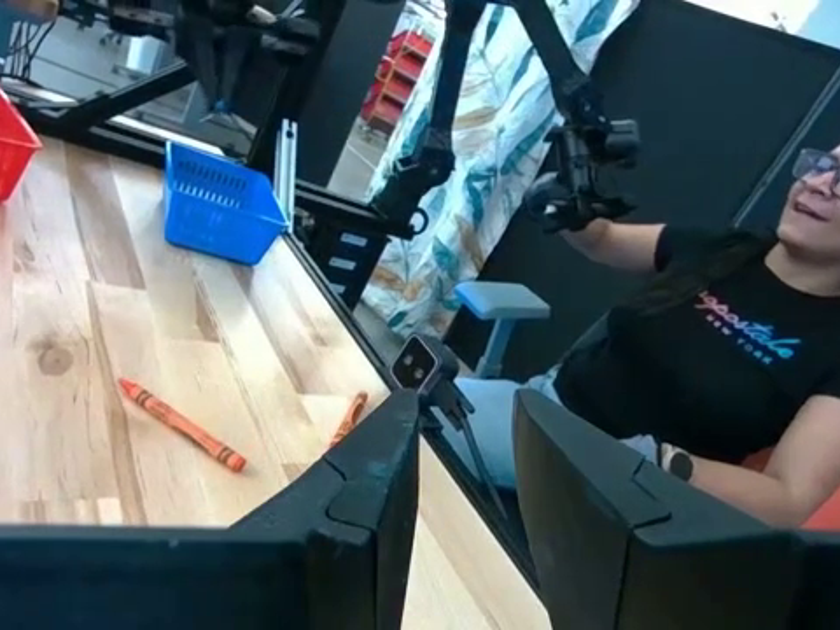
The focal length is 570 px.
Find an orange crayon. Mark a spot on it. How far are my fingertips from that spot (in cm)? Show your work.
Where the fingertips would meet: pixel (473, 418), depth ~ 11.0 cm
Orange crayon: pixel (139, 394), depth ~ 34.4 cm
Forward = object depth - fingertip depth = 34.4 - 11.0 = 23.4 cm
Right of the fingertips ~ -18.1 cm
Down from the fingertips ~ 2.7 cm
Distance = sqrt(forward**2 + right**2 + down**2) = sqrt(23.4**2 + (-18.1)**2 + 2.7**2) = 29.7 cm
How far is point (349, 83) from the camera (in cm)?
292.4
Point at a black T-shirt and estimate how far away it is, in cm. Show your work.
Location: (702, 373)
Edges: (712, 284), (755, 452)
Size in the image = sqrt((755 - 712)**2 + (452 - 284)**2) = 173 px
Physical size ~ 20.7 cm
Depth = focal length * physical size / size in the image = 570 * 20.7 / 173 = 68.2 cm
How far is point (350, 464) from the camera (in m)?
0.071
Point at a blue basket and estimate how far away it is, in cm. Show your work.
Location: (224, 219)
Edges: (165, 191), (285, 224)
Size in the image = sqrt((285 - 165)**2 + (224 - 191)**2) = 124 px
Physical size ~ 10.9 cm
Depth = focal length * physical size / size in the image = 570 * 10.9 / 124 = 50.1 cm
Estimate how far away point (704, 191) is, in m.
1.608
